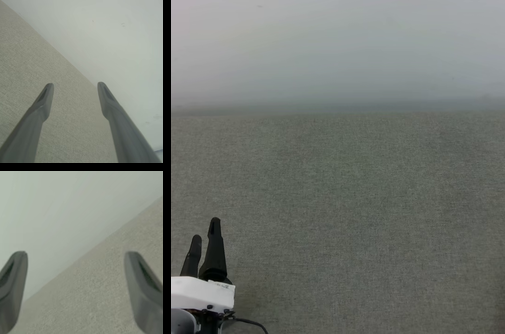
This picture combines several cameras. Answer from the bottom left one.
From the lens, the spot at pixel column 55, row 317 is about 40.4 cm away.
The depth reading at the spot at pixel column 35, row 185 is 59.3 cm.
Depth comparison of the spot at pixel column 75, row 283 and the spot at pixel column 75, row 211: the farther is the spot at pixel column 75, row 211.
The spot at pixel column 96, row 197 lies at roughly 60.1 cm from the camera.
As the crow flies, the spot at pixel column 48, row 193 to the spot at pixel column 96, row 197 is 12.0 cm.
